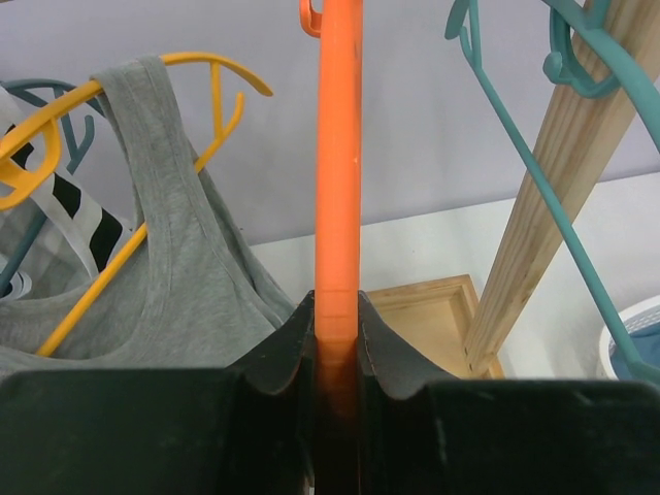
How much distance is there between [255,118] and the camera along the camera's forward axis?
1.819 feet

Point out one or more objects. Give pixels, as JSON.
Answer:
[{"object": "hanger", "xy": [338, 155]}]

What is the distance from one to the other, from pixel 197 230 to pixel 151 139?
0.238 ft

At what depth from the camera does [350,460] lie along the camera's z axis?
0.09 meters

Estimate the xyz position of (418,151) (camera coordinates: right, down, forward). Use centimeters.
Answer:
(13.0, -15.2, 63.2)

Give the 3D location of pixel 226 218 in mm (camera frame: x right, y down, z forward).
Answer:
(-90, -25, 333)

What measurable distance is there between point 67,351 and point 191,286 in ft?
0.29

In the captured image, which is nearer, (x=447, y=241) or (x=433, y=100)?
(x=433, y=100)

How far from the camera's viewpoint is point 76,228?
11.43 inches

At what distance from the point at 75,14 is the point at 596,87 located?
0.50m

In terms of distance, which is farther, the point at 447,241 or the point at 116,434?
the point at 447,241

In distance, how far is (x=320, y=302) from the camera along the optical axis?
10.0 cm

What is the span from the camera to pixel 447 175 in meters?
0.68

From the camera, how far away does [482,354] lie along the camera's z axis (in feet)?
1.61

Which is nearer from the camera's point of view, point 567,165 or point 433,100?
point 567,165

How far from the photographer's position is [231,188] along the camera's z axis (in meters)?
0.66

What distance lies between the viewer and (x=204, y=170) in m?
0.31

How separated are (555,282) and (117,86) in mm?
640
